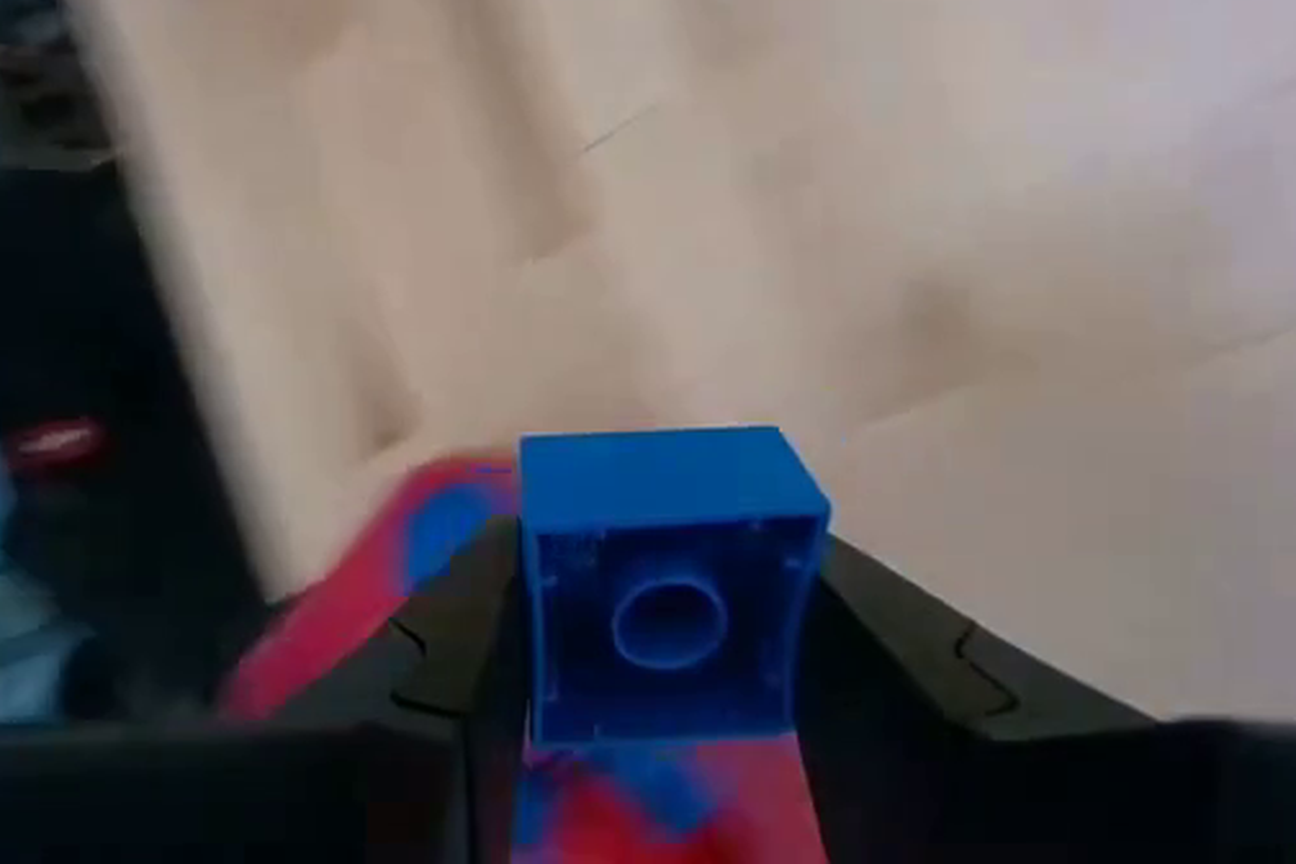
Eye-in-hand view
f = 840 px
estimated width of the small blue block at column 672, row 515	29 mm
depth to the small blue block at column 672, row 515	82 mm
